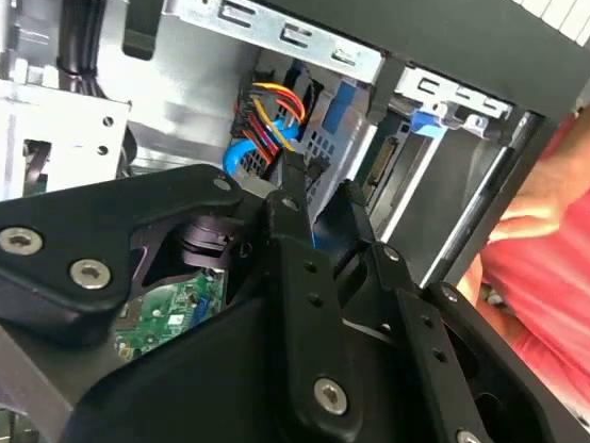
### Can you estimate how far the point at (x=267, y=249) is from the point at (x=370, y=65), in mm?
Approximately 94 mm.

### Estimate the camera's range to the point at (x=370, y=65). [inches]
Approximately 6.3 in.

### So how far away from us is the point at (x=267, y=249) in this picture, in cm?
Approximately 10.2 cm.

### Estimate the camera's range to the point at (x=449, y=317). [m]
Approximately 0.112 m.

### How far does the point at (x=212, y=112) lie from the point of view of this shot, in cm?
Approximately 32.1 cm.

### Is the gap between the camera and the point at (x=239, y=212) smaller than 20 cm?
Yes.

